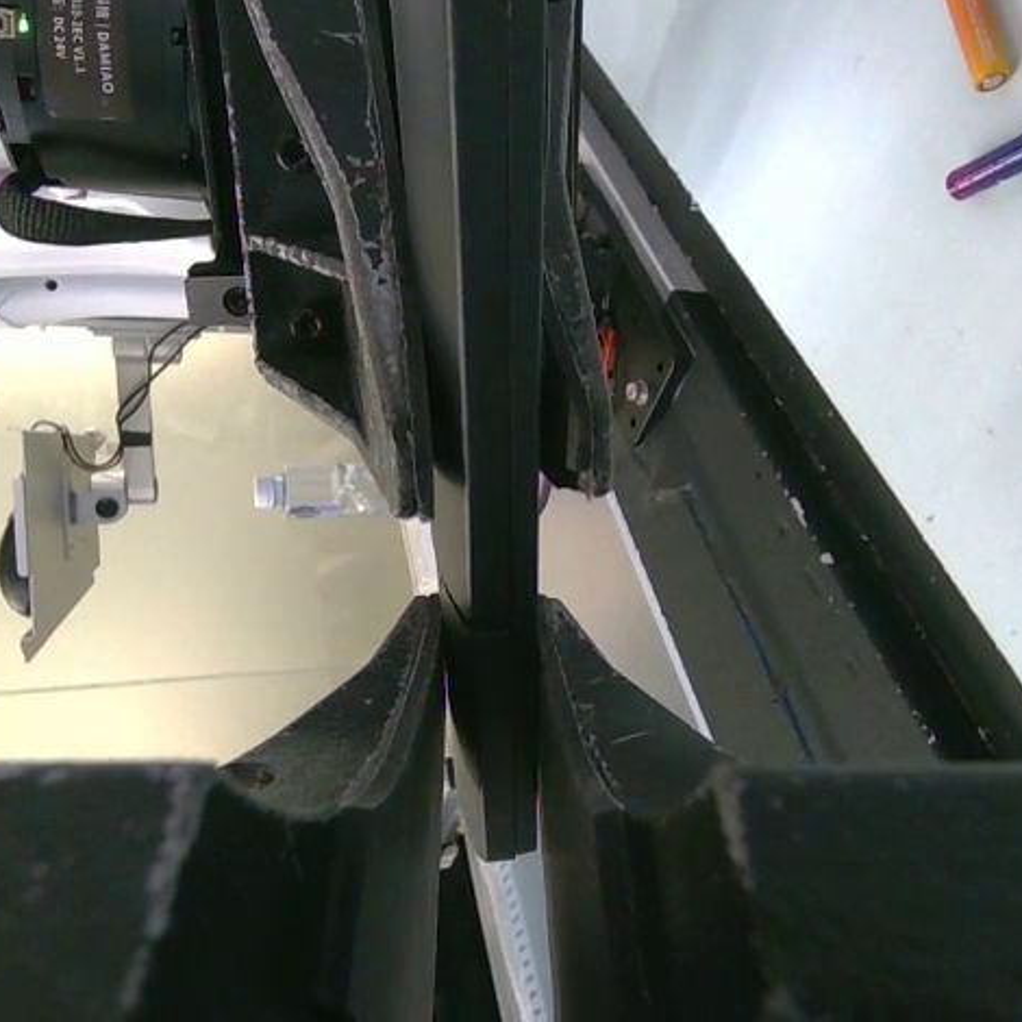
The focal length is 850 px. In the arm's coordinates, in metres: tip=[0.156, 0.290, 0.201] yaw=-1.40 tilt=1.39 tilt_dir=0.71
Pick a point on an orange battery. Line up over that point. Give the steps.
Orange battery: at (973, 11)
Going straight down, the gripper lands: right of the picture
Error right in the picture ≈ -0.038 m
Error up in the picture ≈ 0.180 m
Picture right, in the arm's axes = (cos(yaw), sin(yaw)) = (cos(-1.40), sin(-1.40)) = (0.170, -0.985)
Picture up, in the arm's axes = (-sin(yaw), cos(yaw)) = (0.985, 0.170)
Move = error right × picture right + error up × picture up = -0.038 × (0.170, -0.985) + 0.180 × (0.985, 0.170) = (0.171, 0.068) m
Target = tip + move = (0.156, 0.290) + (0.171, 0.068) = (0.327, 0.358) m
Distance to move = √(0.171² + 0.068²) = 0.184 m
Lined up already (within 0.02 m)? 0.184 ≥ 0.02, so no
